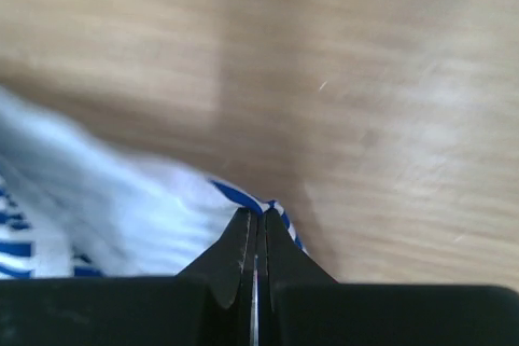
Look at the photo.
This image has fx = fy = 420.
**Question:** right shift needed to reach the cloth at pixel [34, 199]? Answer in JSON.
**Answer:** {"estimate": false}

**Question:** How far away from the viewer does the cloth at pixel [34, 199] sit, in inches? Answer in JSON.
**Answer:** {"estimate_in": 6.7}

